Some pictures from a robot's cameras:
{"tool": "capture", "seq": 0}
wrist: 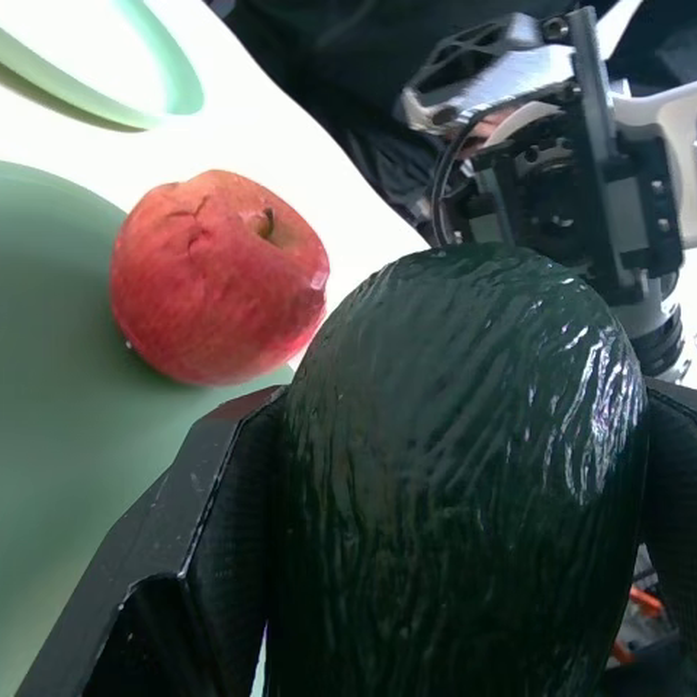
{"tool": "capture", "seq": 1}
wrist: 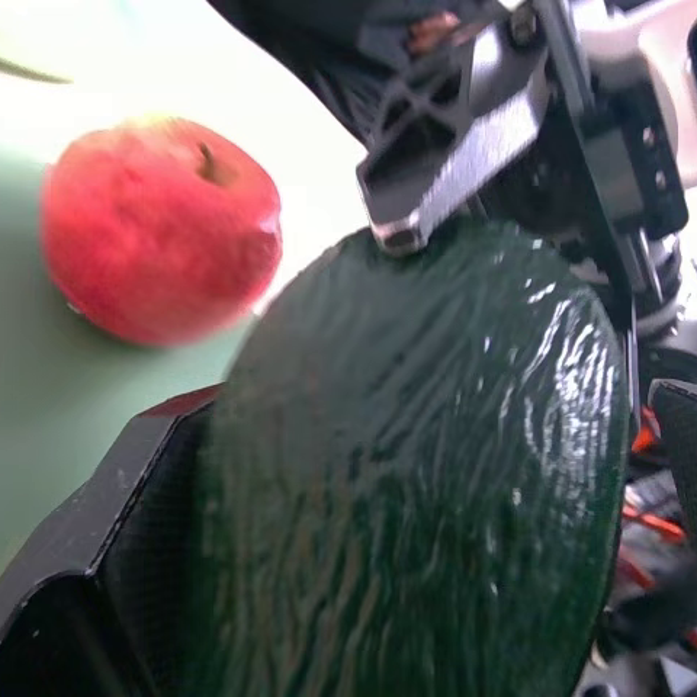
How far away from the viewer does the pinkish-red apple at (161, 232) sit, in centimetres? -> The depth is 16.6cm.
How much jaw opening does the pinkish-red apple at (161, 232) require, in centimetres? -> 7.1cm wide.
